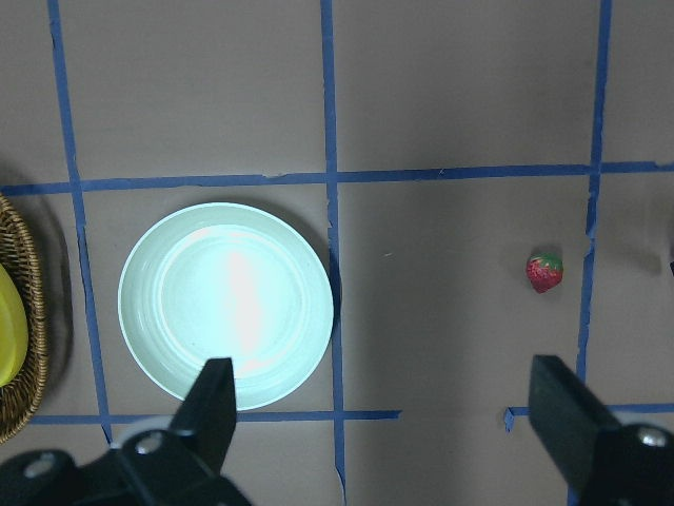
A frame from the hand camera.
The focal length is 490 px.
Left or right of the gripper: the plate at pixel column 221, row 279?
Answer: Left.
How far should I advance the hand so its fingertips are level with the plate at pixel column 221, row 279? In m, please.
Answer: 0.296 m.
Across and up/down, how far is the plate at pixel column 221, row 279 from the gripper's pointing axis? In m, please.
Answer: Left: 0.134 m, down: 0.051 m.
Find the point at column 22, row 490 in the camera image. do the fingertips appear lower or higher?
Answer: Higher.
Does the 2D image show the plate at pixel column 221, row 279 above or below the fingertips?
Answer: Above.
